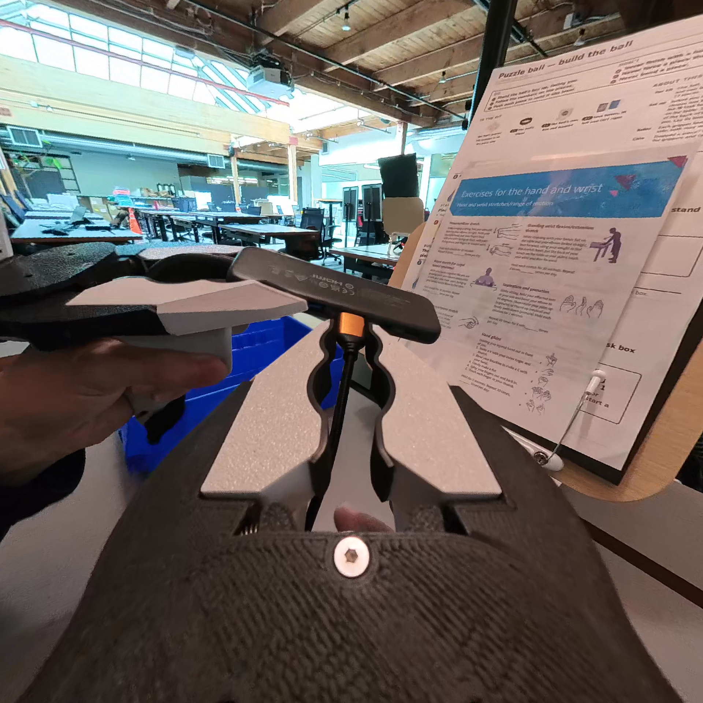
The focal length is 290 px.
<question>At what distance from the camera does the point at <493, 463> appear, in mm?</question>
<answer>69 mm.</answer>
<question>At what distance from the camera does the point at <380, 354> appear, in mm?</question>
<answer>109 mm.</answer>
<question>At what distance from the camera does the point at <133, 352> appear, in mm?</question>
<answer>151 mm.</answer>
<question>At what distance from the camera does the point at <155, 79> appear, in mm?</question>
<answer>4968 mm.</answer>
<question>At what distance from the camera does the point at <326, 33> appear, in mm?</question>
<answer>4525 mm.</answer>
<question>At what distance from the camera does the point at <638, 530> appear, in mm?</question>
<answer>317 mm.</answer>
